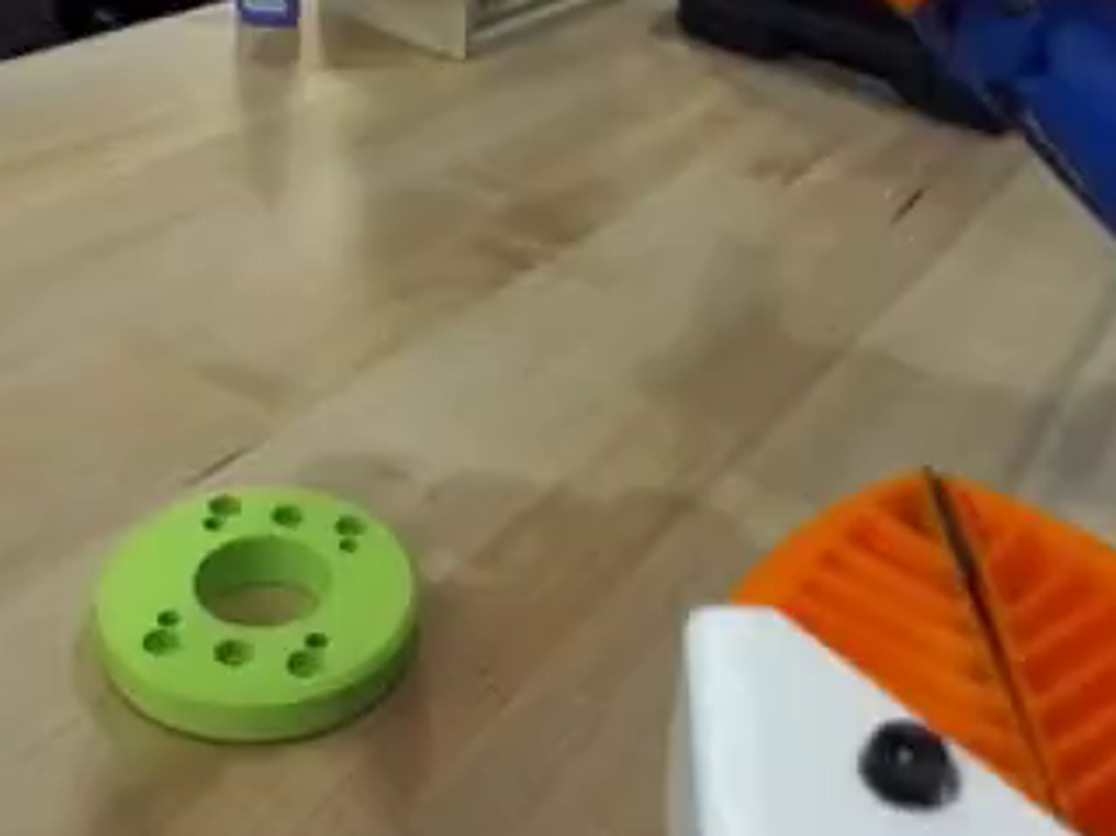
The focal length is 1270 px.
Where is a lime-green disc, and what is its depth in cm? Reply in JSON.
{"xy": [257, 592], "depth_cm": 38.3}
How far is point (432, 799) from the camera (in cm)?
33.7
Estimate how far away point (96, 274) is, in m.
0.514
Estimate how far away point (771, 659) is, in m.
0.121
